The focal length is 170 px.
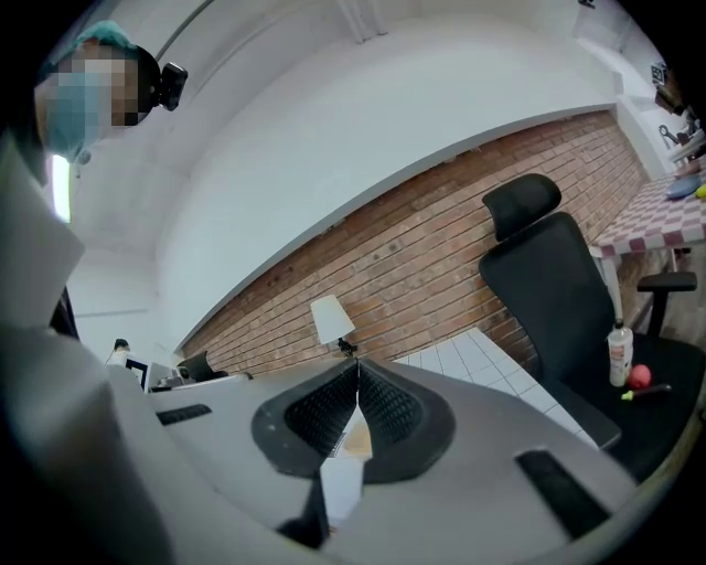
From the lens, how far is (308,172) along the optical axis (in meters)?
0.70

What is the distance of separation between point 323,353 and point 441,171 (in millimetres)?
1069

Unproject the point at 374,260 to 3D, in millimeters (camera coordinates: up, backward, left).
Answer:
(78, -746, -75)

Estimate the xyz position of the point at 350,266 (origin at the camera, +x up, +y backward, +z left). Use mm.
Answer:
(55, -782, 36)

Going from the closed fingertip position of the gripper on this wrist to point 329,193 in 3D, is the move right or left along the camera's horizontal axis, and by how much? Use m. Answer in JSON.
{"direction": "left", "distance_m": 0.116}

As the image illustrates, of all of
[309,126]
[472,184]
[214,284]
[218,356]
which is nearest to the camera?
[472,184]

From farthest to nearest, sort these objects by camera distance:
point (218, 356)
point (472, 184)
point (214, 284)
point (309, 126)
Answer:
point (218, 356), point (214, 284), point (309, 126), point (472, 184)

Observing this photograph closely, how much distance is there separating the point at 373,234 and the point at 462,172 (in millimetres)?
512

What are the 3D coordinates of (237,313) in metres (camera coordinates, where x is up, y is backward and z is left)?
(-0.265, -1.065, 0.888)

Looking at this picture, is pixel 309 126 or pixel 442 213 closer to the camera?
pixel 442 213

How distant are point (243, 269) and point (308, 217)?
50.5 cm

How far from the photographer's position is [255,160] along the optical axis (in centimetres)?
83.9

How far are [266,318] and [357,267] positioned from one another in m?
0.68

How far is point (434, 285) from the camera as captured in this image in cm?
66.5

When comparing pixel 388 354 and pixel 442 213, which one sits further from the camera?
pixel 388 354

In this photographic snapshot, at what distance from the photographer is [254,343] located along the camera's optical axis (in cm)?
100.7

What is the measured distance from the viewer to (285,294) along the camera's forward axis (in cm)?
90.8

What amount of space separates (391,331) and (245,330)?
1016mm

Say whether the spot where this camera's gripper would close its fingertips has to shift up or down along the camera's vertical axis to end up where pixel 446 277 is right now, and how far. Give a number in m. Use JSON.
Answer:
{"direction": "up", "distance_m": 0.056}

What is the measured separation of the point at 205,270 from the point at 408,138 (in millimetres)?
1514

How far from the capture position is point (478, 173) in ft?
1.94

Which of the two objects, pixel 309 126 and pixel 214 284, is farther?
pixel 214 284

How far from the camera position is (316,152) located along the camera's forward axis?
69.3 cm

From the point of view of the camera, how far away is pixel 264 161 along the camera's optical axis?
81.1 centimetres

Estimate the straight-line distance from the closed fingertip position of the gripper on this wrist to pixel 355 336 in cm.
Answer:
70.3

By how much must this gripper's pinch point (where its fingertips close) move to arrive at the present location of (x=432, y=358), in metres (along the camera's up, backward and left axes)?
(-0.236, -0.435, -0.278)

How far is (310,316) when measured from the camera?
85.4 cm
